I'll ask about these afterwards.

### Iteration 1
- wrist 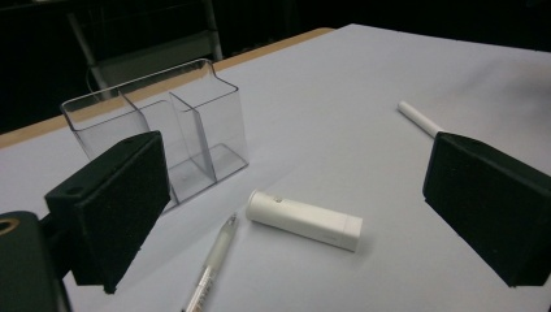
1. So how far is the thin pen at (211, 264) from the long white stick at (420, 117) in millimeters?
Roughly 280 millimeters
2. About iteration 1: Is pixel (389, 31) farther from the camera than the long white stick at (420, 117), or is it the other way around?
Pixel (389, 31)

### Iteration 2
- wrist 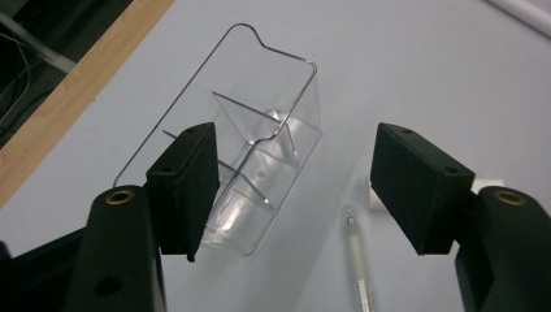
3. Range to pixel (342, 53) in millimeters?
Roughly 283 millimeters
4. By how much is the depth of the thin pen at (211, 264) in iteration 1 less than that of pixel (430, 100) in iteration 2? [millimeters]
38 millimeters

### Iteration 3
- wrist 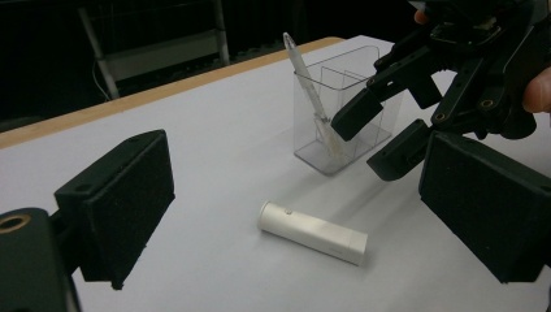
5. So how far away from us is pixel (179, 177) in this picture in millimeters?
Roughly 318 millimeters
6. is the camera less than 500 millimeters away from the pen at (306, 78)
Yes
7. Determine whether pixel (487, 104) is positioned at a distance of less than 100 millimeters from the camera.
No
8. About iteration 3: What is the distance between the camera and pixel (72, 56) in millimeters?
Roughly 1489 millimeters
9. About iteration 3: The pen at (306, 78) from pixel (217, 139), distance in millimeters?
Roughly 157 millimeters

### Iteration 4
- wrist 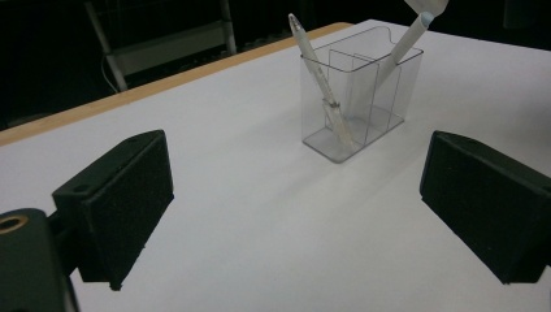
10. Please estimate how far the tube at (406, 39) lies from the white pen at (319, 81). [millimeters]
Roughly 86 millimeters
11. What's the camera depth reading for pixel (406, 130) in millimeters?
Roughly 337 millimeters
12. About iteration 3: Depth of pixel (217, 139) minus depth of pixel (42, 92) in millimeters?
Roughly -1158 millimeters
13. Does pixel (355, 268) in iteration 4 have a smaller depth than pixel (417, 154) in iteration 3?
No
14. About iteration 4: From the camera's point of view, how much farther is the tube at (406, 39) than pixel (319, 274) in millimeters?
Roughly 47 millimeters
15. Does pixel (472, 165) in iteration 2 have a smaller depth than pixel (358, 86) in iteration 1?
Yes
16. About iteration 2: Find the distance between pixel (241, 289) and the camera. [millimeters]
Roughly 219 millimeters
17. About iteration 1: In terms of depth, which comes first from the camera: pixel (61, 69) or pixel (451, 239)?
Pixel (451, 239)
